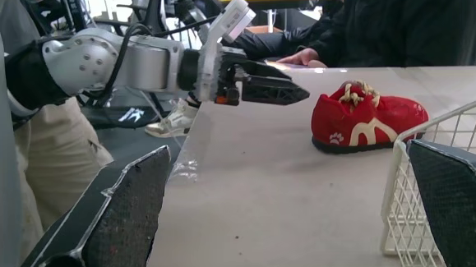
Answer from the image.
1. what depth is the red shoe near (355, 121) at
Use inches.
around 14.6in
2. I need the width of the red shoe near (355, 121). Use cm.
around 7.9cm
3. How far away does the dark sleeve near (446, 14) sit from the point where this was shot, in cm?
around 69.0cm
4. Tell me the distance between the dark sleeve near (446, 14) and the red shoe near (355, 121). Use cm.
around 48.6cm
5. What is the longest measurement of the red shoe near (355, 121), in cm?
around 14.1cm
